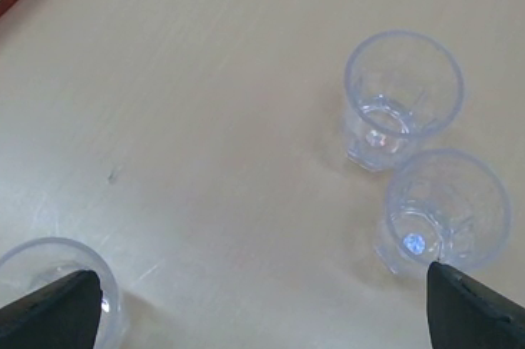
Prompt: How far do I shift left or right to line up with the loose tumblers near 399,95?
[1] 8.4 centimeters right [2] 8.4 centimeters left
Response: [1]

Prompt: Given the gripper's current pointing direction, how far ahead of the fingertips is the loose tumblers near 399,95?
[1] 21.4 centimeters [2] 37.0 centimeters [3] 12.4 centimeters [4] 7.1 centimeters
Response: [1]

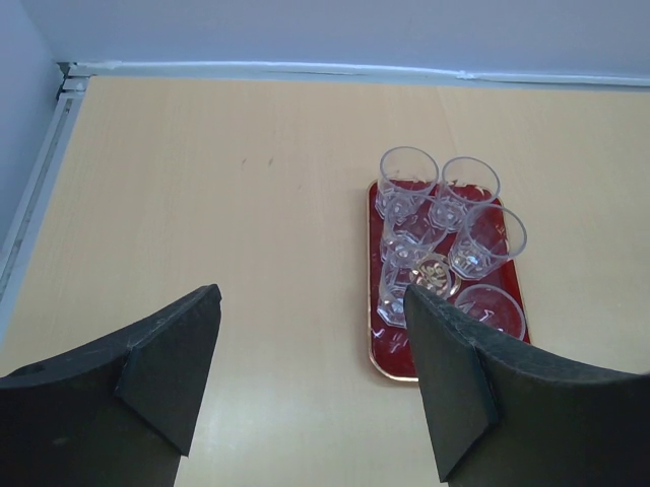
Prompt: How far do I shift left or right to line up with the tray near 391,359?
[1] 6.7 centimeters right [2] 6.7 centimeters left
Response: [1]

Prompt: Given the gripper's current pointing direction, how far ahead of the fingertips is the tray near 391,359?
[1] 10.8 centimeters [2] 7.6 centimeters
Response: [2]

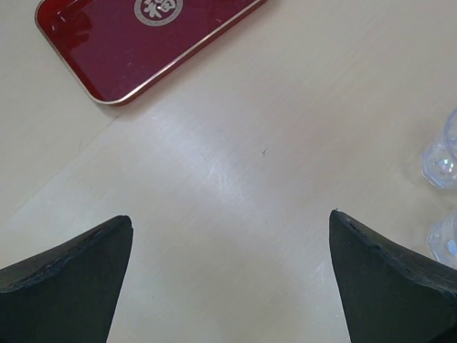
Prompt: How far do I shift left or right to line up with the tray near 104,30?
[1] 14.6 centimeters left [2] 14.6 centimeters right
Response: [1]

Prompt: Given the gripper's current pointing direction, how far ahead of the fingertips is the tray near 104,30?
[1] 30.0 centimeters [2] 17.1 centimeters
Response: [1]

